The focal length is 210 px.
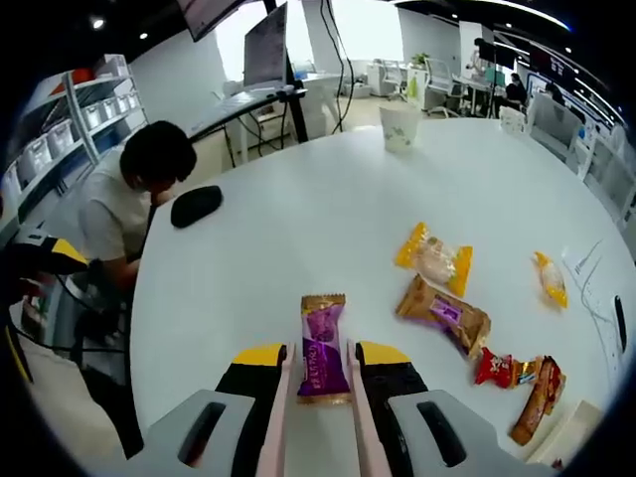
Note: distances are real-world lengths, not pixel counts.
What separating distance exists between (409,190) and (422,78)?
360.7 cm

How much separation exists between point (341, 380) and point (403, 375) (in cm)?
7.3

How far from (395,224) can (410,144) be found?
192mm

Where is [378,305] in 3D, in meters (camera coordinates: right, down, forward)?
(0.048, 0.051, 0.170)

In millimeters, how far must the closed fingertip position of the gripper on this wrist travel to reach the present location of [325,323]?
22

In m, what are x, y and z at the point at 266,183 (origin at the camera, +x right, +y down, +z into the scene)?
(-0.087, -0.100, 0.317)

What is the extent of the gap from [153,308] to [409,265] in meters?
0.303

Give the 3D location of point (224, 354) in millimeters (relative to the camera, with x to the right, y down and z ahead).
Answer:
(-88, 98, 157)

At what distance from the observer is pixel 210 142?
2.992m

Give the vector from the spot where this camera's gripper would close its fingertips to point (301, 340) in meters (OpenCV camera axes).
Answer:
(-0.028, 0.023, 0.033)

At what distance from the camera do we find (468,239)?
0.643 ft

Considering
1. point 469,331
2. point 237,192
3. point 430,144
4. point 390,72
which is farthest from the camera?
point 390,72

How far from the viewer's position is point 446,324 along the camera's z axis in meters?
0.135

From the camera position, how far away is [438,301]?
0.144 m

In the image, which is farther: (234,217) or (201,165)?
(201,165)

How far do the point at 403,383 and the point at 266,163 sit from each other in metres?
0.390

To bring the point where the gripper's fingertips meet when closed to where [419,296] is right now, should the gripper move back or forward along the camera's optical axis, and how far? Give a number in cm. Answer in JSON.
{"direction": "forward", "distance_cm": 2.5}

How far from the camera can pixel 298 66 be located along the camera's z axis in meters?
2.895

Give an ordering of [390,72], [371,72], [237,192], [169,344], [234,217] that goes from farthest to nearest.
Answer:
[371,72]
[390,72]
[237,192]
[234,217]
[169,344]

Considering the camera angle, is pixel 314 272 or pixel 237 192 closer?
pixel 314 272

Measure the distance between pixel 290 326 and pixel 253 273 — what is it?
0.072 meters

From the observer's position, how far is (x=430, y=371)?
0.415ft

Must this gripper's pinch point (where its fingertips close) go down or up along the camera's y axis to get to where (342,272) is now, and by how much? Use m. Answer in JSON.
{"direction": "up", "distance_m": 0.030}

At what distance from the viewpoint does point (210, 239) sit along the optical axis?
25.5cm

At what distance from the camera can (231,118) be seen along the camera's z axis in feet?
1.189

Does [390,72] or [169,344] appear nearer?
[169,344]

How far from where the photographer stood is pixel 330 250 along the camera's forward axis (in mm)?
215
